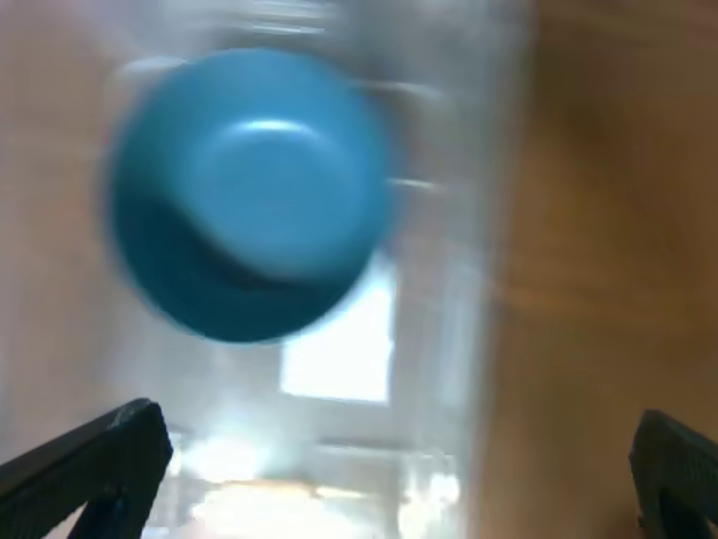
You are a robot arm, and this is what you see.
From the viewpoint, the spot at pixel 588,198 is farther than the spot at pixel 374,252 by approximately 5.7 centimeters.
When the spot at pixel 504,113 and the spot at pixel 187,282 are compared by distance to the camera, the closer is the spot at pixel 187,282.
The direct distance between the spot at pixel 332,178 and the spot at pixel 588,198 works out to 19.7 centimeters.
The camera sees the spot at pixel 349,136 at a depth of 31.6 centimeters.
